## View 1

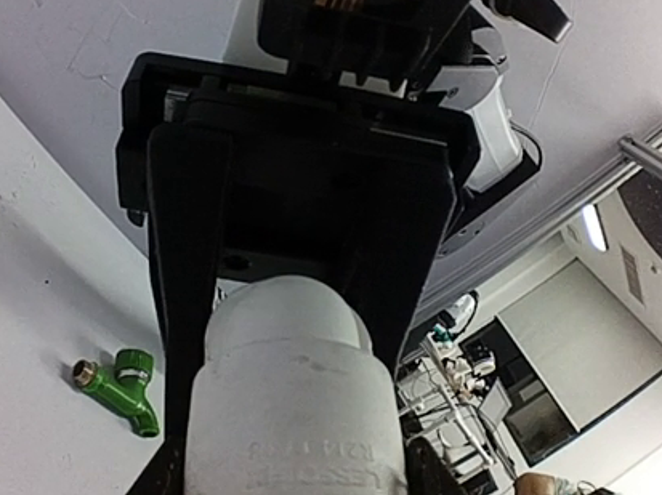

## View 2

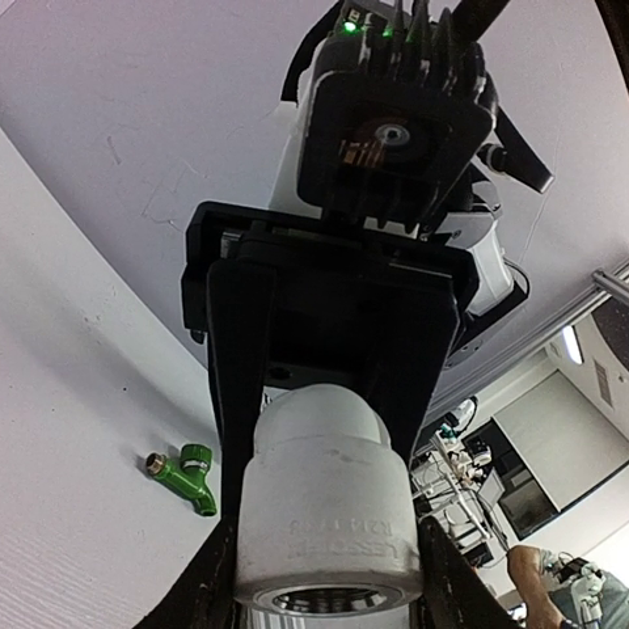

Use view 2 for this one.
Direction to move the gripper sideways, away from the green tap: right.
